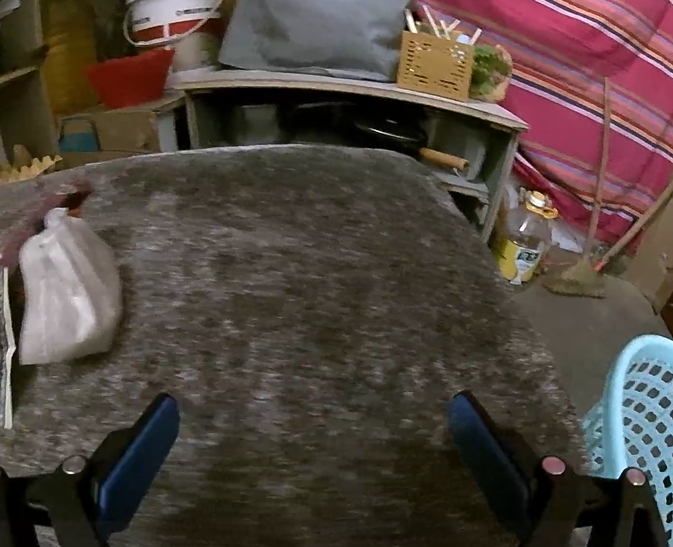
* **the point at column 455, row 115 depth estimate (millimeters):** 716
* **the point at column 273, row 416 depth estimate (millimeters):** 148
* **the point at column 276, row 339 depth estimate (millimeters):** 184
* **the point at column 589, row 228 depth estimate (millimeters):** 1048
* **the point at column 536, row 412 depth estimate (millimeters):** 151
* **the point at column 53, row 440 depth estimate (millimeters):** 114
